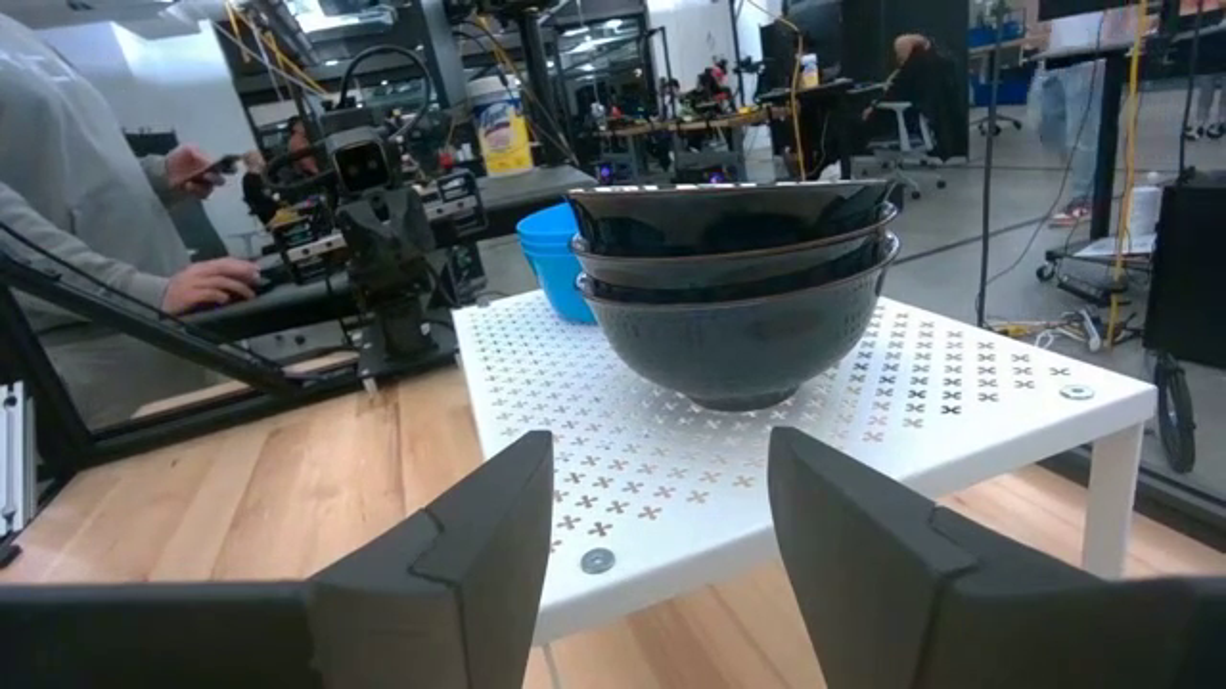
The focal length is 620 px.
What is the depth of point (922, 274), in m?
3.099
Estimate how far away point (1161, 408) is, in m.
1.593
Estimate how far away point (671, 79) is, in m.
4.082
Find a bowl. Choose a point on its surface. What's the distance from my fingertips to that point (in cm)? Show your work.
Where the fingertips would meet: at (667, 455), depth ≈ 10.9 cm
Bowl: at (730, 353), depth ≈ 19.9 cm
Ahead = object depth − fingertip depth = 19.9 − 10.9 = 9.0 cm
Right of the fingertips ≈ 2.9 cm
Down from the fingertips ≈ -1.7 cm
Total distance = √(ahead² + right² + down²) = √(9.0² + 2.9² + (-1.7)²) = 9.6 cm
